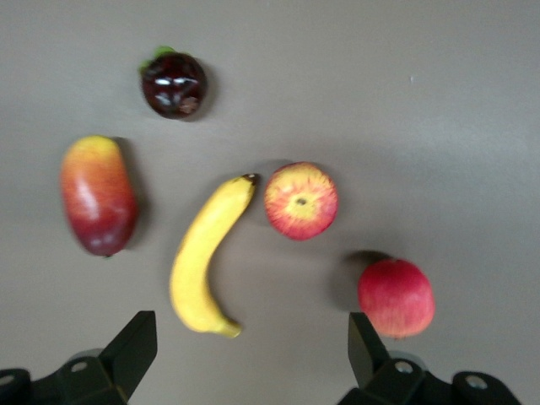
### As seen in the photo, which lies farther from the camera: the spot at x=456, y=239 or the spot at x=110, y=191?
The spot at x=456, y=239

### Is the spot at x=355, y=368 more in the foreground than the apple at x=301, y=201?
Yes

### How far is the banana at x=206, y=252 from where the picture was taken?
13.2 in

### Along the viewing direction, how far away is the spot at x=480, y=53?
12.8 in

